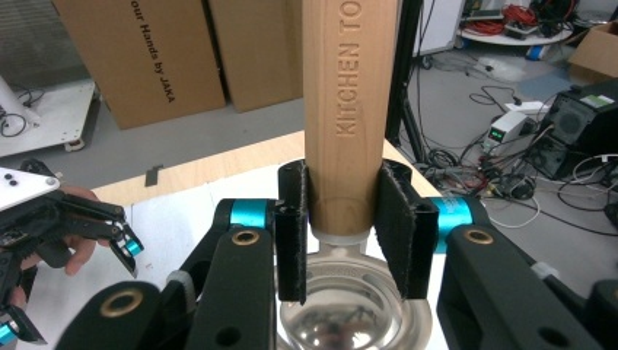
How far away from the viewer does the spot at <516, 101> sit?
1.80 m
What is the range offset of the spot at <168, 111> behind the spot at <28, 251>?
1.54 m
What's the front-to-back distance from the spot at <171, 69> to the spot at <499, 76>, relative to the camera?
0.43 m
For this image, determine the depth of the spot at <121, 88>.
1.65 m
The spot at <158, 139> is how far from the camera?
1.74 m
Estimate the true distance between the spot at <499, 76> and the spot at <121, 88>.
2.32 m
